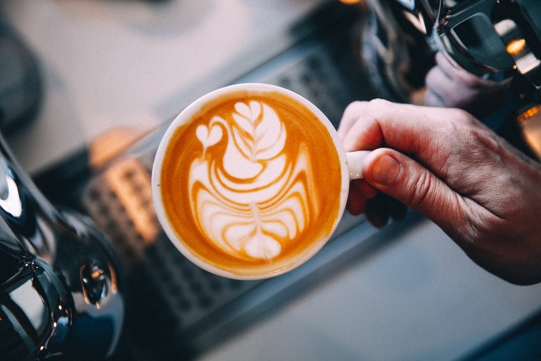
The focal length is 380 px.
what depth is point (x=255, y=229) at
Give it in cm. The camera is 18.9 centimetres from point (x=255, y=229).
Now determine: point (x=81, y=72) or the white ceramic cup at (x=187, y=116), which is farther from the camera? Point (x=81, y=72) is more distant.
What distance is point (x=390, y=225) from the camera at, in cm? Roughly 24.2 centimetres.
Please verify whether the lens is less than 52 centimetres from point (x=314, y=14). Yes
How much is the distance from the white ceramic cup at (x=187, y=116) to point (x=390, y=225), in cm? roughly 14.3 centimetres
